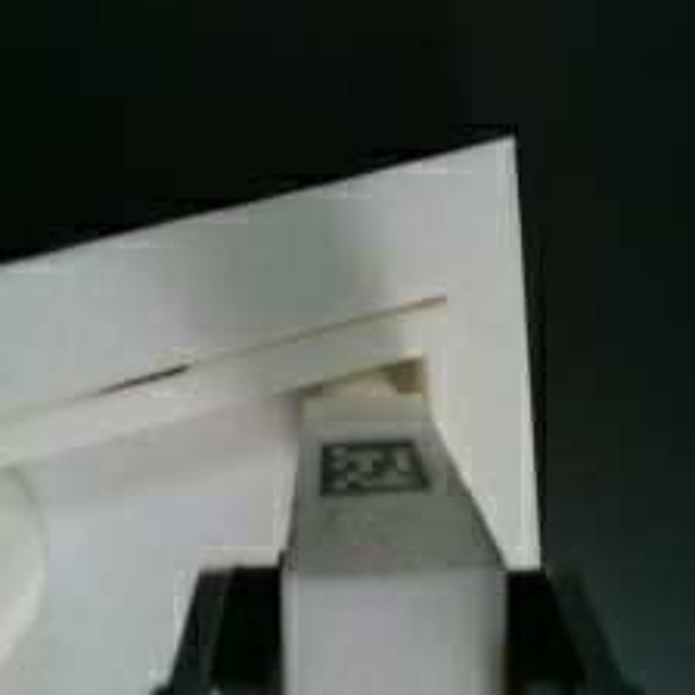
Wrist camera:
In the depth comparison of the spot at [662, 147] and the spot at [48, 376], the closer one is the spot at [48, 376].
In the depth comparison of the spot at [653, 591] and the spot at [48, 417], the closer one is the spot at [48, 417].
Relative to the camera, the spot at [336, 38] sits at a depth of fifteen centimetres.
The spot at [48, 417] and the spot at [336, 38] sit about ten centimetres from each other.
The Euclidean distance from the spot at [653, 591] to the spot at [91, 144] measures twenty centimetres.
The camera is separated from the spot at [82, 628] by fifteen centimetres.
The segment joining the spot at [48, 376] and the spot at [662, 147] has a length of eighteen centimetres.
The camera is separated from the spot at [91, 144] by fifteen centimetres.
